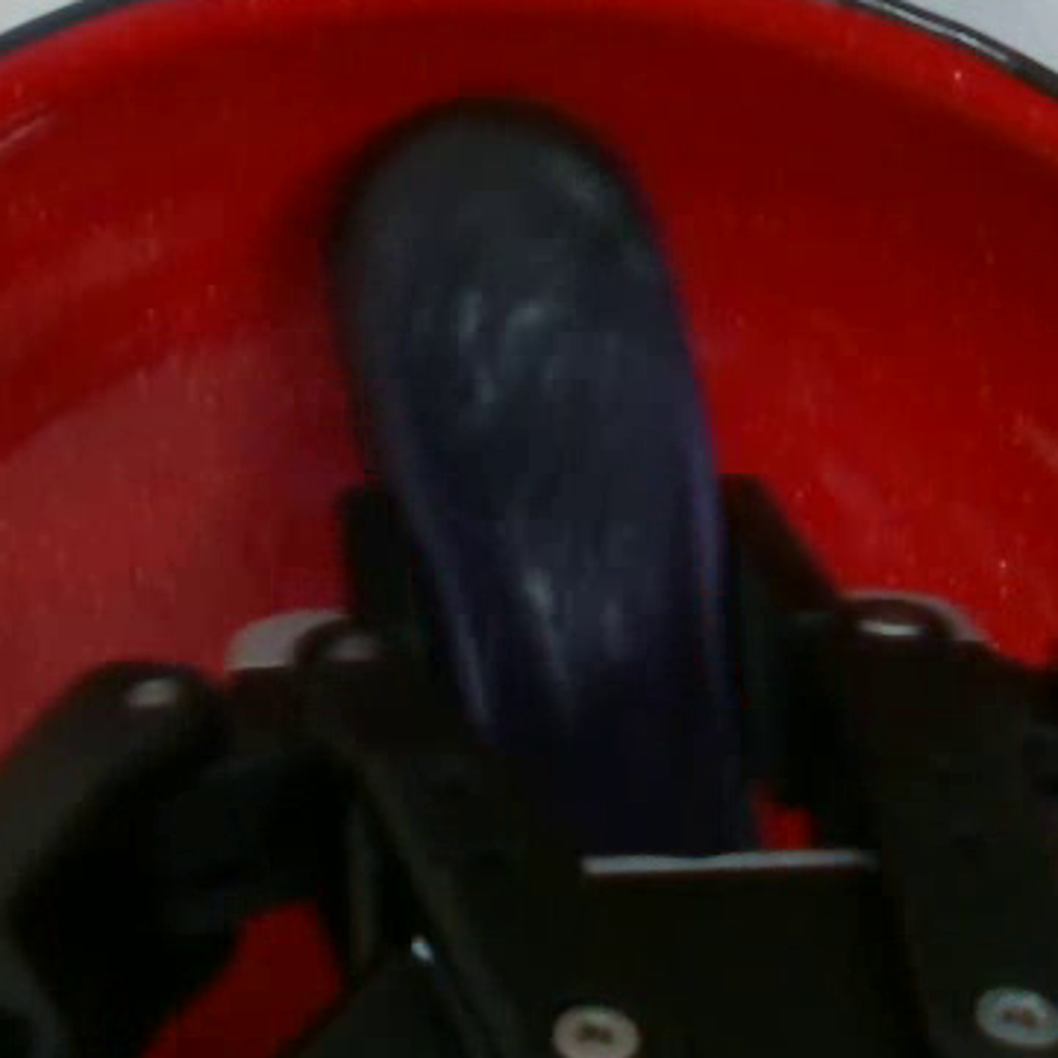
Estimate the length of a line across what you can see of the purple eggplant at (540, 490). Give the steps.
Real size: about 3.2 cm
Opposite edges: (404, 522), (711, 452)
Size in pixels = sqrt((711 - 404)^2 + (522 - 452)^2) = 315 px
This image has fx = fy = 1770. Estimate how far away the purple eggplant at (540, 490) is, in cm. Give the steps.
Distance = focal length * real size / size in pixels = 1770 * 3.2 / 315 = 18.0 cm
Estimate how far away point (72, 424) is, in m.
0.225
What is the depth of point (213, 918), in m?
0.143
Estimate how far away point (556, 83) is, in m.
0.206
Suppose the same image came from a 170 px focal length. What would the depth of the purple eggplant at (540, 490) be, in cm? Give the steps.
Distance = focal length * real size / size in pixels = 170 * 3.2 / 315 = 1.7 cm
